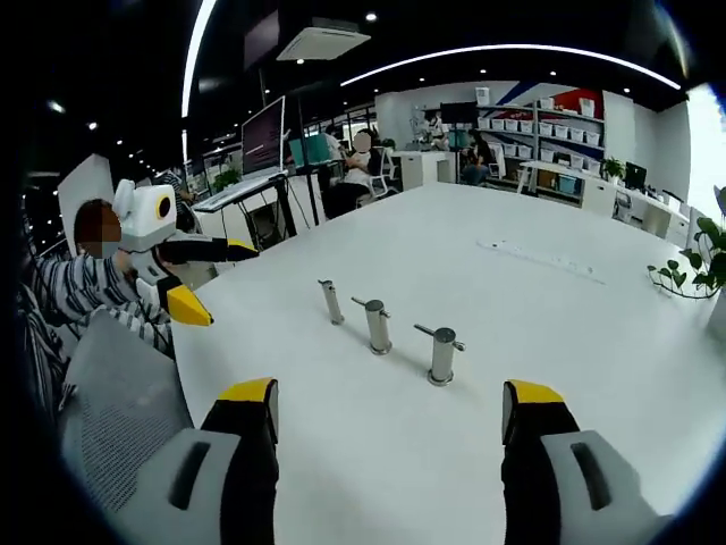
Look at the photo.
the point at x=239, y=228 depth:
176.6 cm.
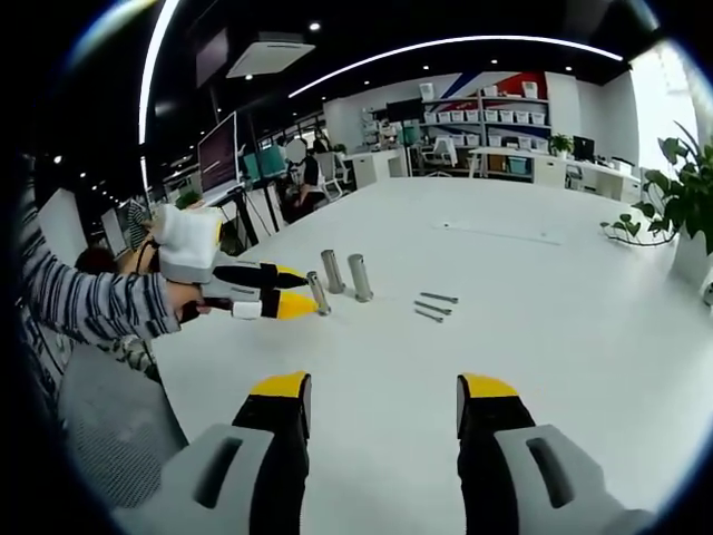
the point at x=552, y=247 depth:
35.3 cm.
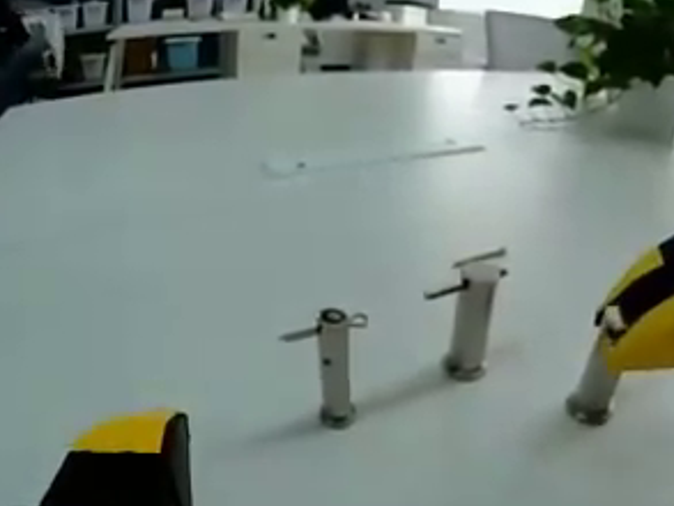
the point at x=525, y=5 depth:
312.8 cm.
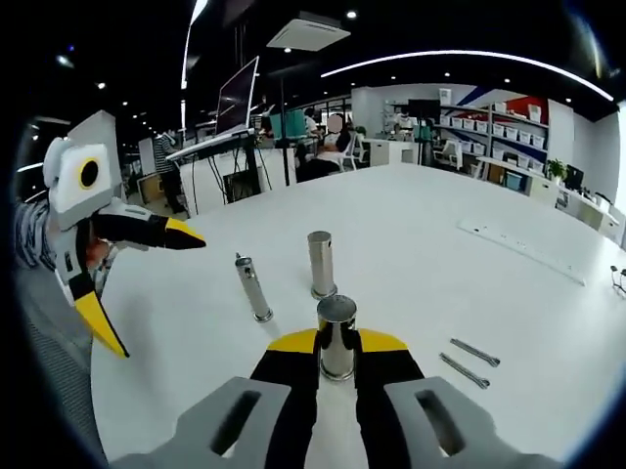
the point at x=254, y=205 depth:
44.8 cm.
